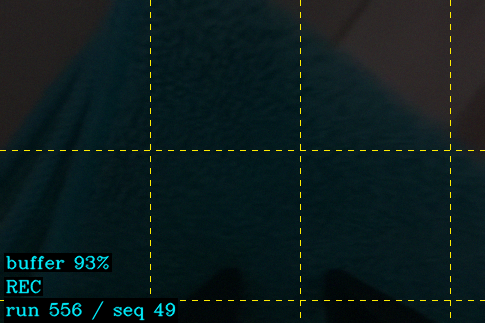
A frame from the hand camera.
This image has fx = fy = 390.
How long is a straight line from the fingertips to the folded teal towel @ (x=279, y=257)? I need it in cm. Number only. 0.7
